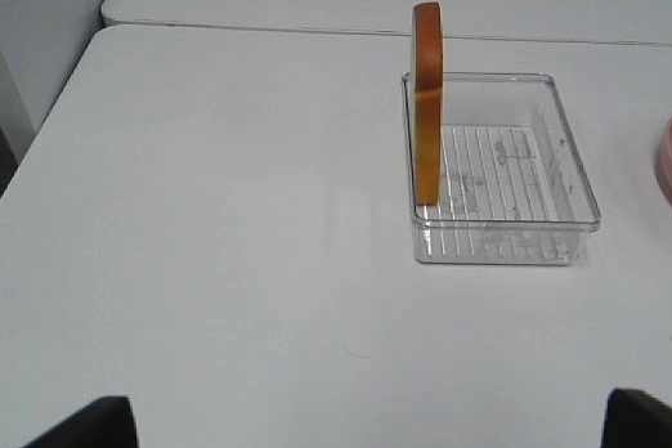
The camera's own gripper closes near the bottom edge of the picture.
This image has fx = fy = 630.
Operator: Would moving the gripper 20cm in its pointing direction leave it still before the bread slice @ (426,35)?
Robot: Yes.
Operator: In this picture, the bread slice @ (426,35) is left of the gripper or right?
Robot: Right.
